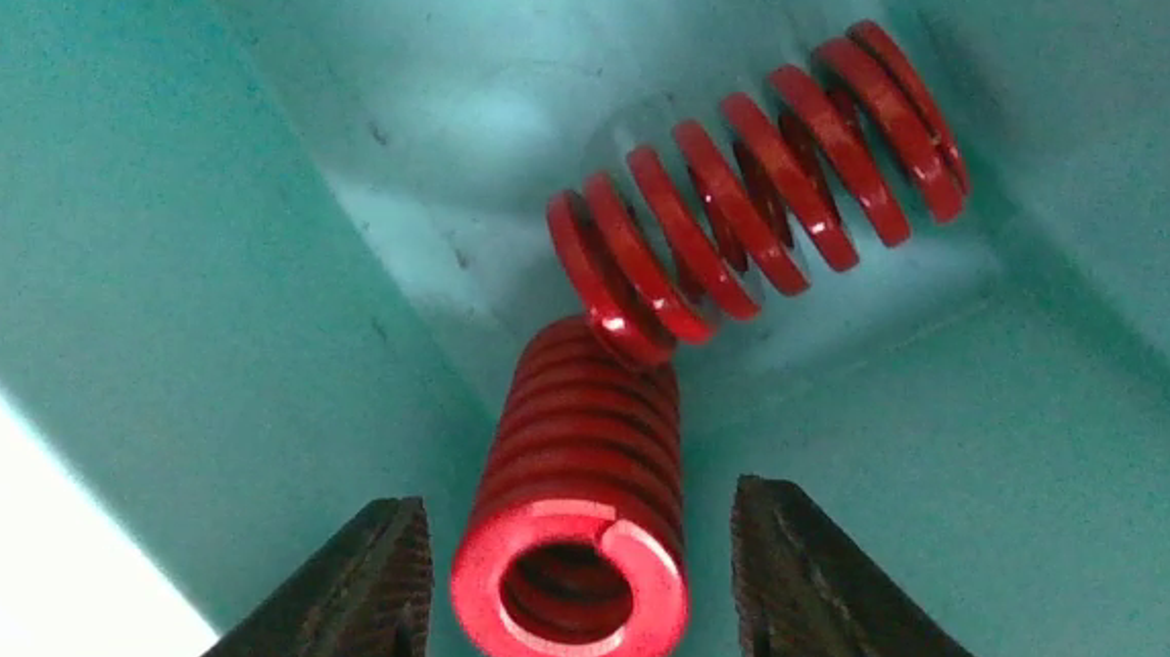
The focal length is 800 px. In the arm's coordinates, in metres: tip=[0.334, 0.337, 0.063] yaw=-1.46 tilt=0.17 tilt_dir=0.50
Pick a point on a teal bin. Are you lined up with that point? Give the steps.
Teal bin: pixel (272, 39)
Spot straight below the gripper: (568, 519)
Offset right in the image ≈ -0.049 m
Offset up in the image ≈ 0.056 m
Image right, in the arm's axes = (cos(yaw), sin(yaw)) = (cos(-1.46), sin(-1.46)) = (0.111, -0.994)
Image up, in the arm's axes = (-sin(yaw), cos(yaw)) = (0.994, 0.111)
Move = offset right · image right + offset up · image up = -0.049 · (0.111, -0.994) + 0.056 · (0.994, 0.111) = (0.050, 0.055) m
Goal = tip + move = (0.334, 0.337) + (0.050, 0.055) = (0.384, 0.392) m
Length of the move = √(0.050² + 0.055²) = 0.074 m
Lined up (within 0.02 m)? 0.074 ≥ 0.02, so no
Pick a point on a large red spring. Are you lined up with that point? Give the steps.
Large red spring: pixel (568, 570)
Spot straight below the gripper: (568, 519)
Offset right in the image ≈ -0.001 m
Offset up in the image ≈ -0.014 m
Image right, in the arm's axes = (cos(yaw), sin(yaw)) = (cos(-1.46), sin(-1.46)) = (0.111, -0.994)
Image up, in the arm's axes = (-sin(yaw), cos(yaw)) = (0.994, 0.111)
Move = offset right · image right + offset up · image up = -0.001 · (0.111, -0.994) + (-0.014) · (0.994, 0.111) = (-0.014, -0.001) m
Goal = tip + move = (0.334, 0.337) + (-0.014, -0.001) = (0.320, 0.336) m
Length of the move = √((-0.014)² + (-0.001)²) = 0.014 m
Lined up (within 0.02 m)? 0.014 < 0.02, so yes
